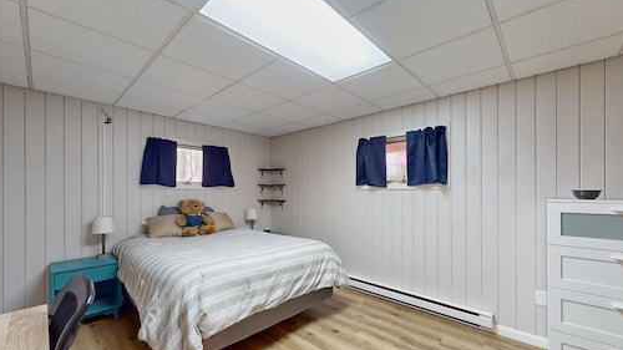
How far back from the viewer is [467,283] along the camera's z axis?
254 centimetres

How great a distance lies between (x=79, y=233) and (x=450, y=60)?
13.0 ft

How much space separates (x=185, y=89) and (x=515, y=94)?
3.06 metres

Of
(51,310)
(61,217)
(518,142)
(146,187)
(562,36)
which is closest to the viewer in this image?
(51,310)

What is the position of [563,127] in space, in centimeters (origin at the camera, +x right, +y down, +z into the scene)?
(206, -38, 214)

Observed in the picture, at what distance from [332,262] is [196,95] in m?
2.22

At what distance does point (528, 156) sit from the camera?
2290mm

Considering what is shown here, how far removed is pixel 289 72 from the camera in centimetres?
234

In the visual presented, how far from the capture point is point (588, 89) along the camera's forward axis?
205cm

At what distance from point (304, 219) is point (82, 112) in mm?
2986

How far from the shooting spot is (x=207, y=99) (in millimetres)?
2995

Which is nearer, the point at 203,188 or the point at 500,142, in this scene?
the point at 500,142

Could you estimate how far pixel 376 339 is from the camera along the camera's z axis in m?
2.24

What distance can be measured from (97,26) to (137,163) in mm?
2031

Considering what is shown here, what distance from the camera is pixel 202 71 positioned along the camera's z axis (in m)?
2.34

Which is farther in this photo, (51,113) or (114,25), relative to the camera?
(51,113)

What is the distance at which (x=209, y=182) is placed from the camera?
13.2 feet

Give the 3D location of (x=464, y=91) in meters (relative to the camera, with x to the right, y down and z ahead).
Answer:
(1.52, -0.81, 2.66)

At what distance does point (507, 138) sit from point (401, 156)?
1.07 meters

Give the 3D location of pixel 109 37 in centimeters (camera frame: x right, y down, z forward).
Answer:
(-130, -88, 186)

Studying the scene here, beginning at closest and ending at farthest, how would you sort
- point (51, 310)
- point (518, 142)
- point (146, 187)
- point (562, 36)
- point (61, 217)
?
point (51, 310) < point (562, 36) < point (518, 142) < point (61, 217) < point (146, 187)

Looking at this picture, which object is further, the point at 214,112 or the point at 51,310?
the point at 214,112

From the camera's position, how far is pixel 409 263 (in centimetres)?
299
